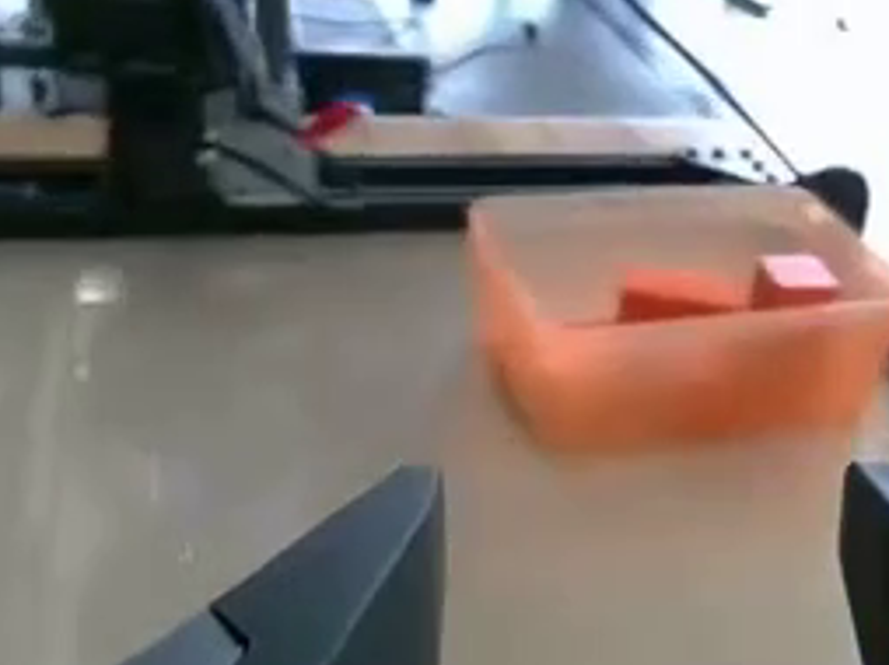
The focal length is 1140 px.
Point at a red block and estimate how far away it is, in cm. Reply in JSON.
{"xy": [659, 292], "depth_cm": 54.1}
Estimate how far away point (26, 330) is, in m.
0.522
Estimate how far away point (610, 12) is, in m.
3.990
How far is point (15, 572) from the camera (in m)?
0.390
